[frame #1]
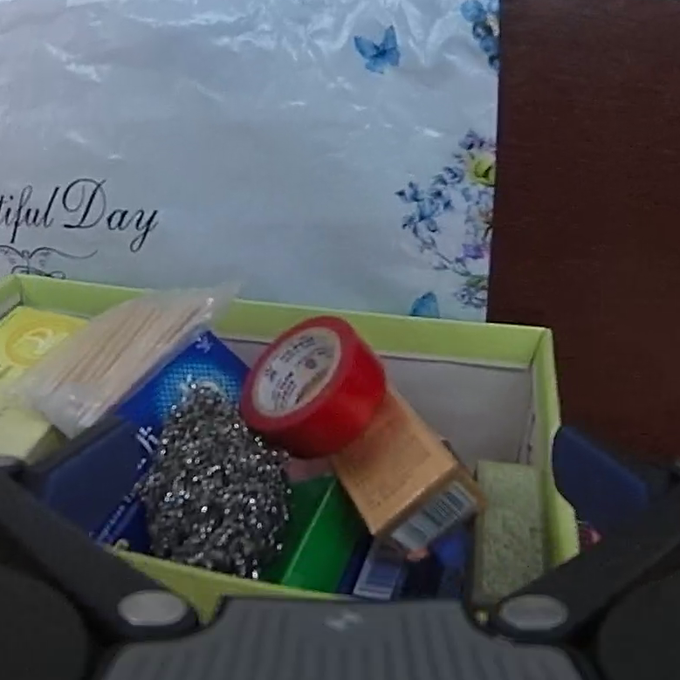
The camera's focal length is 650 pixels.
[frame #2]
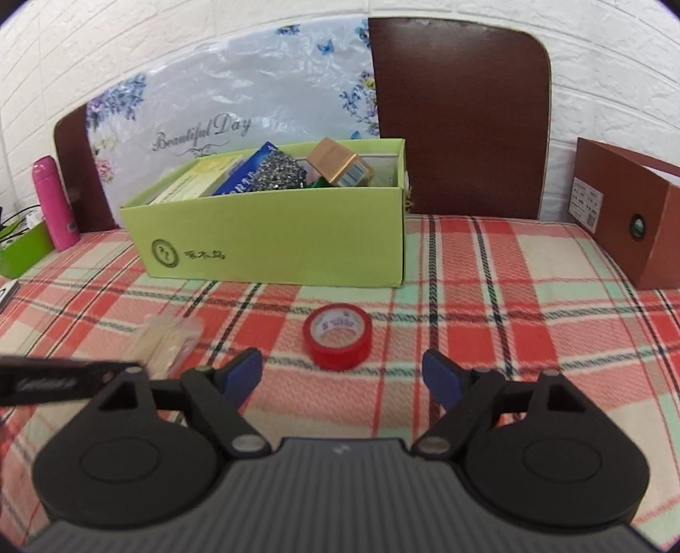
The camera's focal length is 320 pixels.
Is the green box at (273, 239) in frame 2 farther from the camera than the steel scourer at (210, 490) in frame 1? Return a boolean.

True

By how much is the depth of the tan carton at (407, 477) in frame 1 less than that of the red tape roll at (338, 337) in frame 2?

30 mm

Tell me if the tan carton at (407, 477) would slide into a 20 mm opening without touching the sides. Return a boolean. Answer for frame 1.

False

